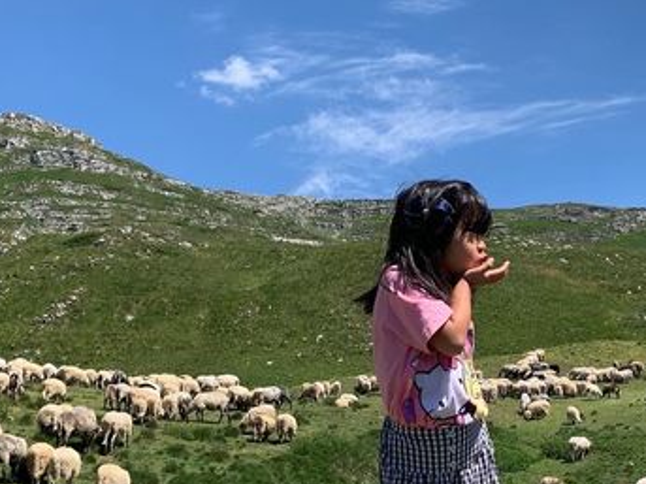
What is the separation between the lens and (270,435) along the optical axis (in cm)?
4003

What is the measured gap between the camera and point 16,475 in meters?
28.0

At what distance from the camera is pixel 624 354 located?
68.3m

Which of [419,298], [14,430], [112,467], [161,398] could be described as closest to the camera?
[419,298]

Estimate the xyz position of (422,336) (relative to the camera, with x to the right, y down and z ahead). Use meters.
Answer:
(0.67, 0.64, 5.36)

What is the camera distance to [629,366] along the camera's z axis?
61.9m

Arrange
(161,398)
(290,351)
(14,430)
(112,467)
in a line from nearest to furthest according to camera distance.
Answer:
(112,467), (14,430), (161,398), (290,351)

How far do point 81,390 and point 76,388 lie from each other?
1.61 metres

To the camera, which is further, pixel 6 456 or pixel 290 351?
pixel 290 351

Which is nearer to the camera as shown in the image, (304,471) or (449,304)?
(449,304)

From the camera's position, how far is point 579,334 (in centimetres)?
7590

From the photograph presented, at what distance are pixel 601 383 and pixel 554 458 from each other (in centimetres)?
2091

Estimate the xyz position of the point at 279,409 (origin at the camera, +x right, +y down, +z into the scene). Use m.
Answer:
(-2.57, 10.18, 48.65)

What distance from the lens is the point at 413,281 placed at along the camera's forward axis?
18.4 feet

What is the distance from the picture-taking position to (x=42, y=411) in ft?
110

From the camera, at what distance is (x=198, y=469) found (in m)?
32.8

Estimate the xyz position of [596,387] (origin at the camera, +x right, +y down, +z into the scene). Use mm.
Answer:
(19123, 10186, 54376)

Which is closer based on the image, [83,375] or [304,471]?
[304,471]

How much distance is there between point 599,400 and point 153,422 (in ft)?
95.7

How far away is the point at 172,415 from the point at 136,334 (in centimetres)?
3426

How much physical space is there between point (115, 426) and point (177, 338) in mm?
42699

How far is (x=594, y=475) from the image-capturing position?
35072 millimetres

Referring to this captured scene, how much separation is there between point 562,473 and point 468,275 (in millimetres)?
33589
